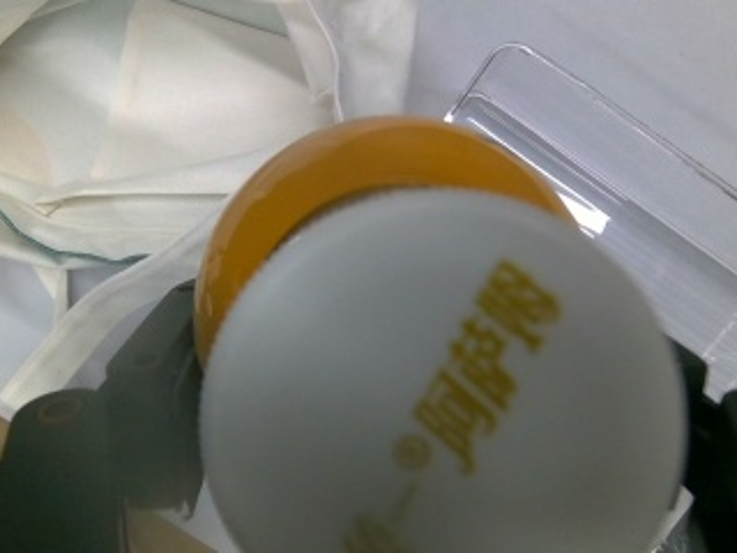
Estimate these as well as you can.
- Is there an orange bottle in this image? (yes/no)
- yes
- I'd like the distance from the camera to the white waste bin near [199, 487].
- no white waste bin visible
